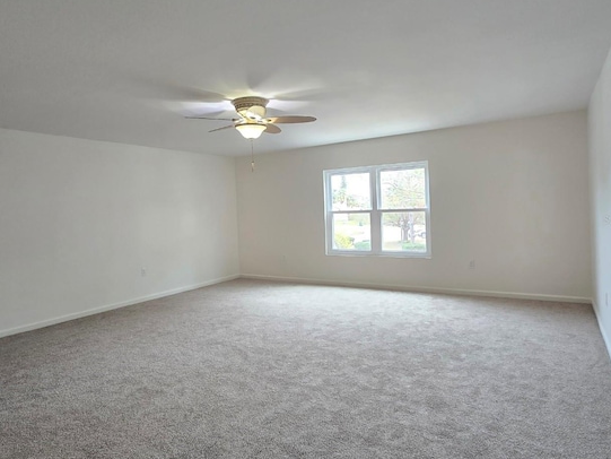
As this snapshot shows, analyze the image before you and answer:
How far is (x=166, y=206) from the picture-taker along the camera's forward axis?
623 centimetres

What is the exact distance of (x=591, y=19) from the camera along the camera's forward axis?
238cm

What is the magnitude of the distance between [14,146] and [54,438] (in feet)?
11.5

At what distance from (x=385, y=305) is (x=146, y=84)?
365 cm

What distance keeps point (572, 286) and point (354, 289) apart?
2.71m

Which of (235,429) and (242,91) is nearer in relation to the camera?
(235,429)

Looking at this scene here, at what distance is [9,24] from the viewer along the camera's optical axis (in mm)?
2050

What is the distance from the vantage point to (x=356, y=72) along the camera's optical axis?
3102 millimetres

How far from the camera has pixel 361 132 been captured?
18.5 ft

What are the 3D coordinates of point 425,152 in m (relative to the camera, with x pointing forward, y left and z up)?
(5.81, -1.69, 1.10)

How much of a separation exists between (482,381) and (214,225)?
5.17 m

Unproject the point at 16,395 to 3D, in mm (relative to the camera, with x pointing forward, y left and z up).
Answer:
(2869, 2074, -1185)

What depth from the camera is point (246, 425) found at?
2389 mm

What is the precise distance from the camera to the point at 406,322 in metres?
4.38

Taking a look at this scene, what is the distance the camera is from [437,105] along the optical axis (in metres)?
4.26

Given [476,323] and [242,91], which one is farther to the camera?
[476,323]

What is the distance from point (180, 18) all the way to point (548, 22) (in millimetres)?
2090

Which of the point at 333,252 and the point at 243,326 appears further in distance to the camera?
the point at 333,252

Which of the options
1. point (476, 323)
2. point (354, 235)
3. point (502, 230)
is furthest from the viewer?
point (354, 235)

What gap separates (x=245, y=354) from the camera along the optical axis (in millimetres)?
3555

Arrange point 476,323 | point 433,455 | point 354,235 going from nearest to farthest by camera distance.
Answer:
1. point 433,455
2. point 476,323
3. point 354,235

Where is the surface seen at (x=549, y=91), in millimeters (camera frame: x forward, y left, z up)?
(3895, -2290, 1305)

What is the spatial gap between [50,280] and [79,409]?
271cm
